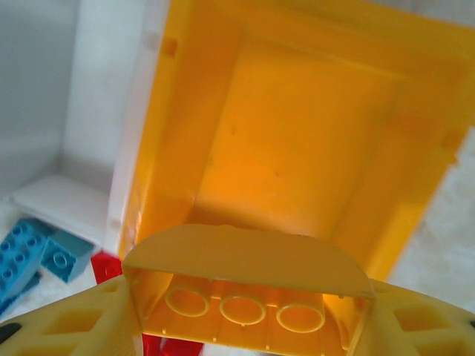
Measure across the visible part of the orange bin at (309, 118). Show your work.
True size: about 12.3 cm
Edges: (146, 120), (458, 147)
Size in pixels = sqrt((458 - 146)^2 + (147 - 120)^2) = 313 px
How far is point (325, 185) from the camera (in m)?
0.192
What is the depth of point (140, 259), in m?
0.077
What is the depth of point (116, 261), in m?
0.227
